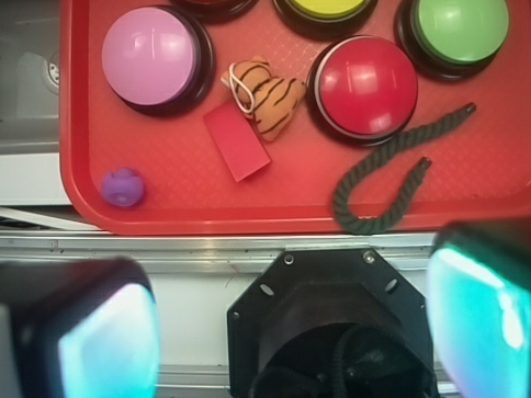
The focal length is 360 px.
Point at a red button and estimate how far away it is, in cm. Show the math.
Pixel: (365, 84)
Edges: (336, 46), (396, 131)
Size in the image = √((396 − 336)² + (131 − 46)²) = 104 px
True size ≈ 7.6 cm
Distance = focal length × true size ÷ size in the image = 360 × 7.6 ÷ 104 = 26.3 cm
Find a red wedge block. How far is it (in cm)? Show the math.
Pixel: (236, 141)
Edges: (218, 150), (252, 129)
Size in the image = √((252 − 218)² + (150 − 129)²) = 40 px
True size ≈ 3.0 cm
Distance = focal length × true size ÷ size in the image = 360 × 3.0 ÷ 40 = 27.0 cm
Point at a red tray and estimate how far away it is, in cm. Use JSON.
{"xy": [522, 156], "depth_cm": 29.4}
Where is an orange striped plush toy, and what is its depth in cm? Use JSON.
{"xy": [270, 97], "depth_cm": 25.4}
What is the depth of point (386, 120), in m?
0.260
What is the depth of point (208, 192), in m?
0.290
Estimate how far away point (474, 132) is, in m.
0.294
